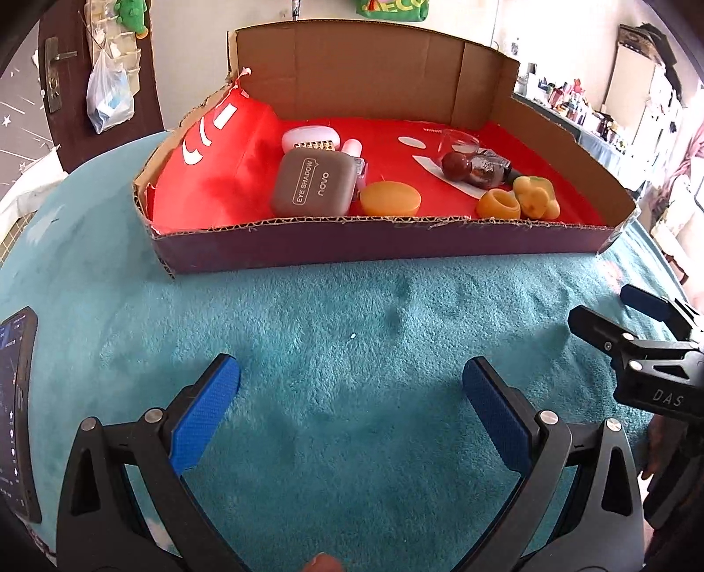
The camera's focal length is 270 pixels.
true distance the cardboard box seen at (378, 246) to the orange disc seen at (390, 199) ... 0.040 meters
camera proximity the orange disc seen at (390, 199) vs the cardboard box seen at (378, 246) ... the cardboard box
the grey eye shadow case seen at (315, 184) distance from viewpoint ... 0.149 meters
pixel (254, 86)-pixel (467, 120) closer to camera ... pixel (254, 86)
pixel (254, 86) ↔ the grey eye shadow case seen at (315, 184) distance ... 0.225 meters
